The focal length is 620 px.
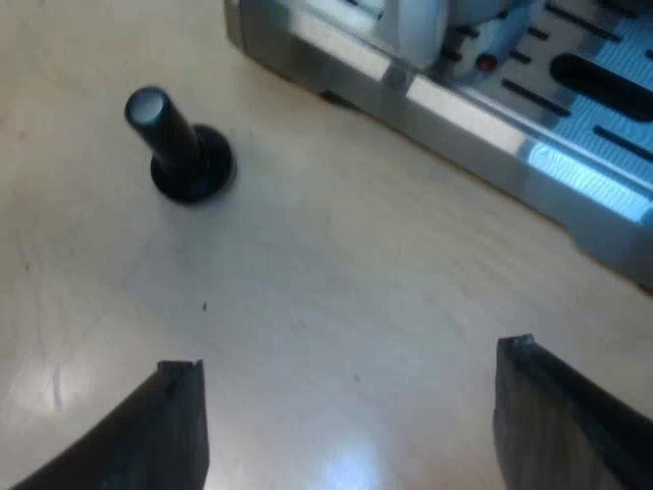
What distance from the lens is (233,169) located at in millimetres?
377

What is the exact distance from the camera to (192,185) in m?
0.368

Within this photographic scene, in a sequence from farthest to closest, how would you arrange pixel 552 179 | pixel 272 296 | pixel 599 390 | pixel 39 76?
pixel 39 76 > pixel 272 296 > pixel 552 179 > pixel 599 390

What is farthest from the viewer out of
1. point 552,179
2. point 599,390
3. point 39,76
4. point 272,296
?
point 39,76

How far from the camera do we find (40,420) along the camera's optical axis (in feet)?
1.133

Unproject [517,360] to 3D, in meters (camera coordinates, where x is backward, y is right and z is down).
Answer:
(-0.108, 0.031, 0.018)

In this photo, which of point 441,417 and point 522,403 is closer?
point 522,403

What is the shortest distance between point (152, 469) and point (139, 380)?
0.271 meters

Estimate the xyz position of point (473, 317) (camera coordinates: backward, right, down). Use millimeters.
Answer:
(-329, 73, 32)

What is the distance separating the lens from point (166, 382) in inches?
4.20

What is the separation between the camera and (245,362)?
339 millimetres

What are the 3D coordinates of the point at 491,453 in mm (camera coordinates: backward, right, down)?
(-306, 76, 96)

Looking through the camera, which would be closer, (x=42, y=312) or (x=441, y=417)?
(x=441, y=417)

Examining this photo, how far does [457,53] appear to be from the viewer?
0.317 metres

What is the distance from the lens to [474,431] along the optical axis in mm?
311

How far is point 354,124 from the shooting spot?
14.81 inches

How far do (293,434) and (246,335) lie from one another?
0.059m

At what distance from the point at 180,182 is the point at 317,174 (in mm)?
81

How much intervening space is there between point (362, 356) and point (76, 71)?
0.272 m

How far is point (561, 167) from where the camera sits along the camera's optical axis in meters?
0.293

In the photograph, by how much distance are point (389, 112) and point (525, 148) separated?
79mm

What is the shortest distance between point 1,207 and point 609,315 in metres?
0.361

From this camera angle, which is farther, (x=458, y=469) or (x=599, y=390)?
(x=458, y=469)
